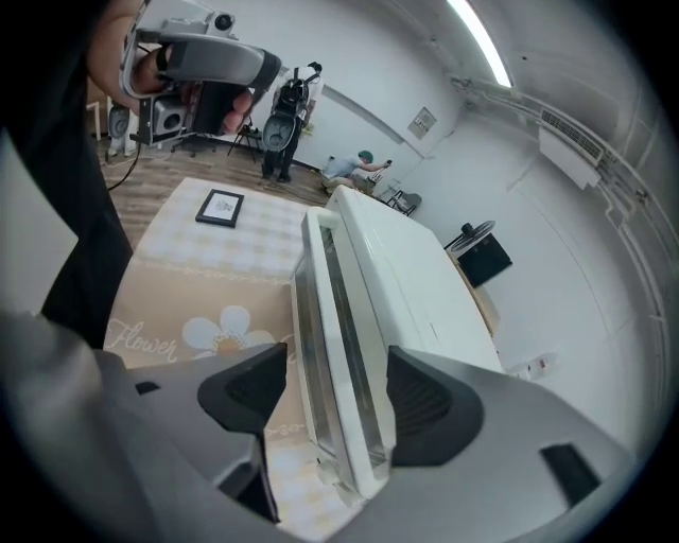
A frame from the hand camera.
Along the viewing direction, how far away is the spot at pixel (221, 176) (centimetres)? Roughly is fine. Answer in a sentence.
The camera sees the spot at pixel (221, 176) at a depth of 157 centimetres.

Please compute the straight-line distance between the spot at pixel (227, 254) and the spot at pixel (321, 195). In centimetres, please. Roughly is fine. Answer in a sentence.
The spot at pixel (321, 195) lies at a distance from the spot at pixel (227, 254) of about 238 centimetres.

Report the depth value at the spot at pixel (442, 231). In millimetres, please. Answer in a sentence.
The spot at pixel (442, 231) appears at a camera distance of 2592 millimetres.

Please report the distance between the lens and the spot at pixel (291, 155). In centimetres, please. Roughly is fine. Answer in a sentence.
The spot at pixel (291, 155) appears at a camera distance of 195 centimetres.

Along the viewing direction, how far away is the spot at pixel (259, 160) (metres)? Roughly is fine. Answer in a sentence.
The spot at pixel (259, 160) is at a depth of 2.15 metres.

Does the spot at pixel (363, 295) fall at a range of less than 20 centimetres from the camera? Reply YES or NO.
YES

